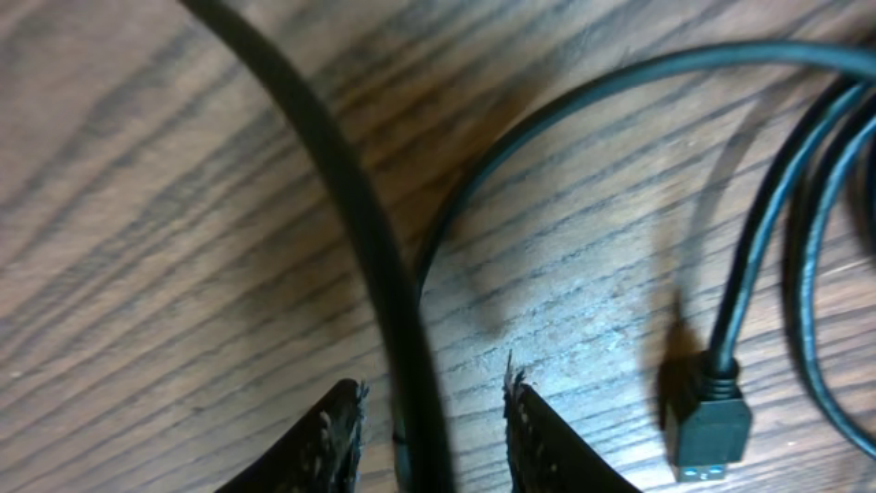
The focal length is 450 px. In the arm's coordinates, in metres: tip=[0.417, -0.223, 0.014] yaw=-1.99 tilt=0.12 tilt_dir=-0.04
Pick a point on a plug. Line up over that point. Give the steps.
Plug: at (706, 408)
Spot straight below the gripper: (438, 358)
Gap right in the picture ≈ 0.060 m
Gap up in the picture ≈ -0.003 m
Picture right, in the arm's axes = (cos(yaw), sin(yaw)) = (cos(-1.99), sin(-1.99)) = (-0.407, -0.913)
Picture up, in the arm's axes = (-sin(yaw), cos(yaw)) = (0.913, -0.407)
Move = gap right × picture right + gap up × picture up = 0.060 × (-0.407, -0.913) + (-0.003) × (0.913, -0.407) = (-0.027, -0.054) m
Target = tip + move = (0.417, -0.223) + (-0.027, -0.054) = (0.390, -0.277) m
Length of the move = √((-0.027)² + (-0.054)²) = 0.060 m
Lined up before moving (within 0.02 m)? 0.060 ≥ 0.02, so no
